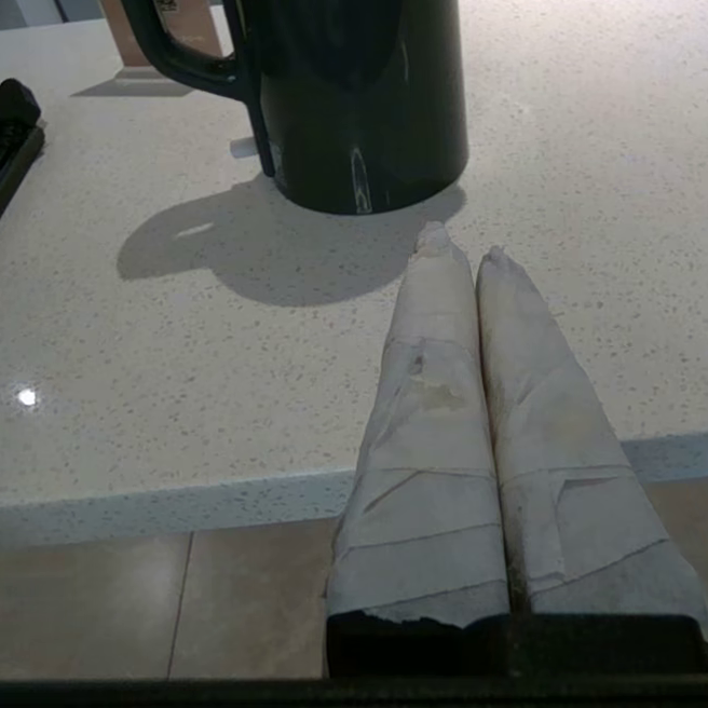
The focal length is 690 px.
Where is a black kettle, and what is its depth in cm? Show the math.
Pixel: (339, 62)
Opposite edges: (161, 73), (463, 73)
Size in the image = 463 - 161 = 302 px
Physical size ≈ 18.1 cm
Depth = focal length * physical size / size in the image = 690 * 18.1 / 302 = 41.4 cm
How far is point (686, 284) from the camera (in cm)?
37.8
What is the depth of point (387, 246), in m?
0.421
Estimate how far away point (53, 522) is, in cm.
32.3
